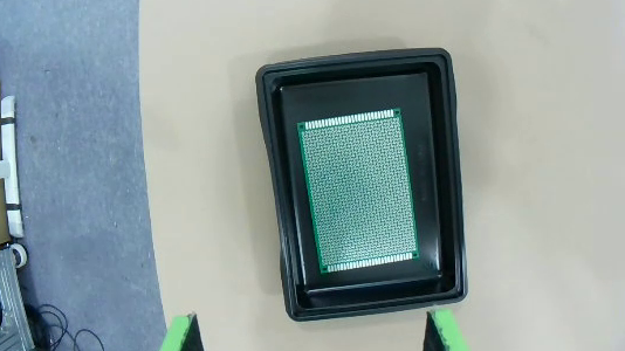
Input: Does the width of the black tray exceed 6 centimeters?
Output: Yes
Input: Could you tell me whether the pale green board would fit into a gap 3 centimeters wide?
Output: No
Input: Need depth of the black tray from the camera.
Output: 29.4 centimeters
